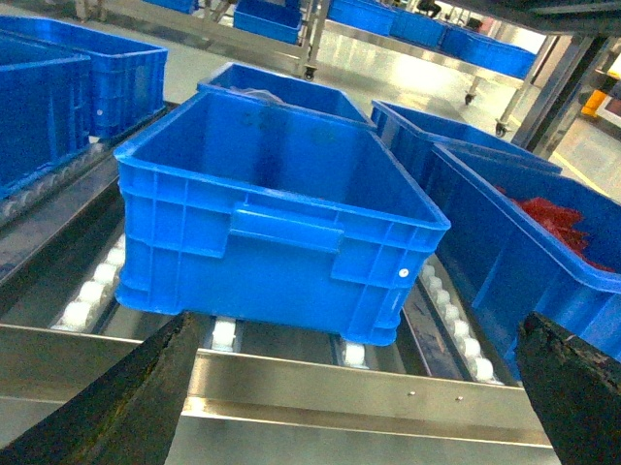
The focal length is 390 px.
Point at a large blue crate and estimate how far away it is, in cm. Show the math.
Location: (277, 207)
Opposite edges: (121, 191), (440, 238)
Apparent span = √((440 - 121)² + (238 - 191)²) = 322 px
Real span ≈ 29.7 cm
Depth = focal length × real span / apparent span = 390 × 29.7 / 322 = 36.0 cm
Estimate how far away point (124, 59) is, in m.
0.76
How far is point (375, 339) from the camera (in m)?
0.44
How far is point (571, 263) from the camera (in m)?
0.40
